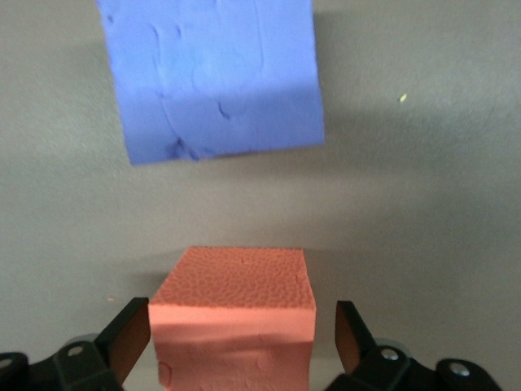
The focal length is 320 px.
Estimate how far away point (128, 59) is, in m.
0.090
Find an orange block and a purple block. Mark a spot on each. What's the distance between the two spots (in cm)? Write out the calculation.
Orange block: at (232, 311), depth ≈ 11.2 cm
Purple block: at (216, 77), depth ≈ 9.2 cm
Difference across the image ≈ 7.5 cm
Depth difference = 11.2 − 9.2 = 2.0 cm
Distance = √(difference across the image² + depth difference²) = √(7.5² + 2.0²) = 7.8 cm
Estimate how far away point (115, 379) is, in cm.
8.6
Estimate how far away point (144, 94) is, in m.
0.092
